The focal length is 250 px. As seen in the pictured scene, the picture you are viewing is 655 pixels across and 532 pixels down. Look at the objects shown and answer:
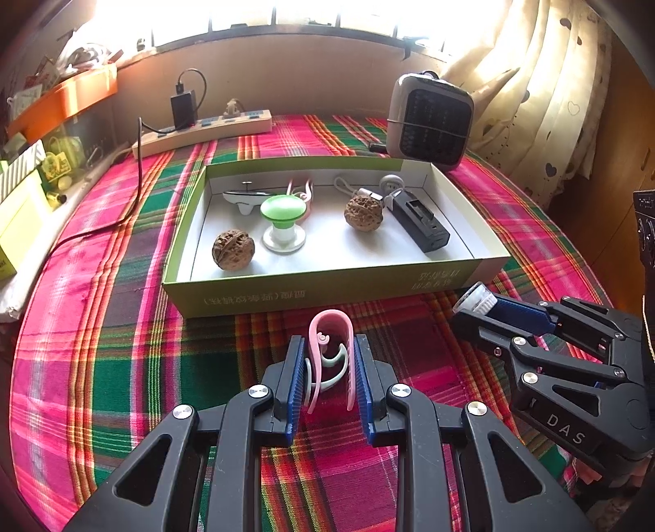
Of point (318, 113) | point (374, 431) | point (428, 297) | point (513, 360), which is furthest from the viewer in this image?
point (318, 113)

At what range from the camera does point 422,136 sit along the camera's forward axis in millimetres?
274

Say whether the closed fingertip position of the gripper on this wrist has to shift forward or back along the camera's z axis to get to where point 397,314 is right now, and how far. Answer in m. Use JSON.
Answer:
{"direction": "forward", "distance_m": 0.031}

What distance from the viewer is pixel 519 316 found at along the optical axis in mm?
126

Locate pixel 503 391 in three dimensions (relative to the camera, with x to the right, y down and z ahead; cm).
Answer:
(11.9, 7.7, 12.7)

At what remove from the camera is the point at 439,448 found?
0.167 ft

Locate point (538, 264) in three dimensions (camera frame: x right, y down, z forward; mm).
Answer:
(242, -16, 215)

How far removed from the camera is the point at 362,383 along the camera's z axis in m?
0.084

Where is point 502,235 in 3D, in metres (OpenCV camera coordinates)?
(0.202, -0.050, 0.238)

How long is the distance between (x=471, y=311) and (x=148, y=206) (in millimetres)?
307

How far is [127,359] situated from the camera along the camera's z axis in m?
0.119

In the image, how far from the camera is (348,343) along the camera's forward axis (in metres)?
0.114

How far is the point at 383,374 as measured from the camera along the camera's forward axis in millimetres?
89

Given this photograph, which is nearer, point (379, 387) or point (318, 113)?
point (379, 387)

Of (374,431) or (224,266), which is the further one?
(224,266)

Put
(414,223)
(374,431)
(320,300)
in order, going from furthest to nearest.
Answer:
1. (414,223)
2. (320,300)
3. (374,431)

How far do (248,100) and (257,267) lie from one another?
47.9 centimetres

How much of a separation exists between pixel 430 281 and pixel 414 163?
15.5 cm

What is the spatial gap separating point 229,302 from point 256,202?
98mm

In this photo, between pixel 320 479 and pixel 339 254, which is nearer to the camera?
pixel 320 479

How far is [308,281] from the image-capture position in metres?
0.134

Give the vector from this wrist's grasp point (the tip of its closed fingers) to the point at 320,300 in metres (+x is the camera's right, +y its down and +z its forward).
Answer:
(-0.004, -0.022, 0.021)

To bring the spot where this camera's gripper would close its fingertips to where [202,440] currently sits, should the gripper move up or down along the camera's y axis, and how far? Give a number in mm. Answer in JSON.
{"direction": "down", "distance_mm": 17}

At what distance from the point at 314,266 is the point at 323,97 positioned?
488mm

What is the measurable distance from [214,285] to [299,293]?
47mm

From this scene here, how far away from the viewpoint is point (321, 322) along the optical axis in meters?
0.119

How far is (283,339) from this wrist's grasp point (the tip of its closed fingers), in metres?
0.029
